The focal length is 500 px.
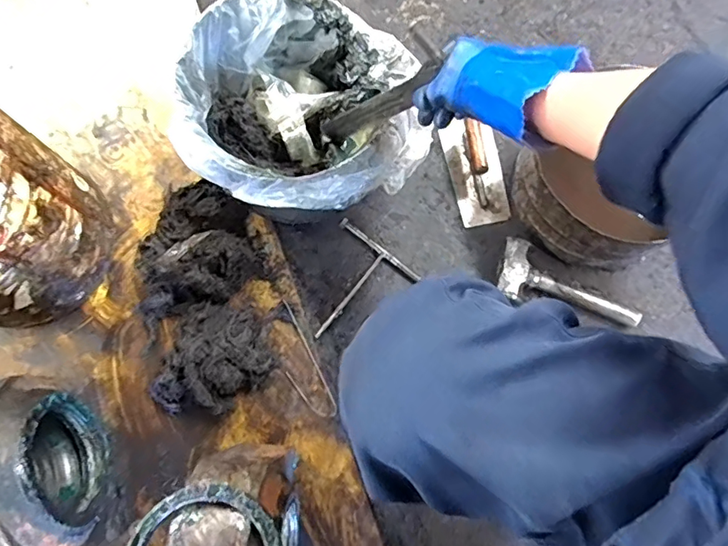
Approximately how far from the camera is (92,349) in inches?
30.88

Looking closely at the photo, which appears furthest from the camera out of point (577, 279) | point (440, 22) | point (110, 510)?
point (440, 22)

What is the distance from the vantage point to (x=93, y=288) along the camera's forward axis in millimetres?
790

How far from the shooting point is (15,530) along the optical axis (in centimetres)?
52.4

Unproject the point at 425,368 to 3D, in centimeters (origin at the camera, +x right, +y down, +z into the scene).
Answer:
(3.5, 5.4, 28.1)

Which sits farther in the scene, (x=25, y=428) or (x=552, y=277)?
(x=552, y=277)

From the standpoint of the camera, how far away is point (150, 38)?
0.887m

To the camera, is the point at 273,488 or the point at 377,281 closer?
the point at 273,488

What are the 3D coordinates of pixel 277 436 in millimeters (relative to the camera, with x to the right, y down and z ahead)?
(-130, 247, 752)

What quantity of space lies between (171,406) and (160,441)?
0.195ft

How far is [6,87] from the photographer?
2.890 feet

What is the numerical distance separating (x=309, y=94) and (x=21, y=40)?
56.9cm

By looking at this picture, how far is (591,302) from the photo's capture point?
75.2 cm

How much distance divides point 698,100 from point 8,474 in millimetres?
702

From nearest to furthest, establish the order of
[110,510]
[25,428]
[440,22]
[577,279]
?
1. [25,428]
2. [110,510]
3. [577,279]
4. [440,22]

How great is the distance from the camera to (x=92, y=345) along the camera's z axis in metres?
0.787

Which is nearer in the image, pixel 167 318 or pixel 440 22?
pixel 167 318

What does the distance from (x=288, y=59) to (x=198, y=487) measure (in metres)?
0.647

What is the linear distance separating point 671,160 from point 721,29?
78.0 centimetres

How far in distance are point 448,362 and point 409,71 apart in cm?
50.9

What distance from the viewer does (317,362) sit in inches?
29.89

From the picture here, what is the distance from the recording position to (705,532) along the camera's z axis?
0.258 metres

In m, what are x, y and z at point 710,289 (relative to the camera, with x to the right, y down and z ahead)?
(0.214, 0.010, 0.308)
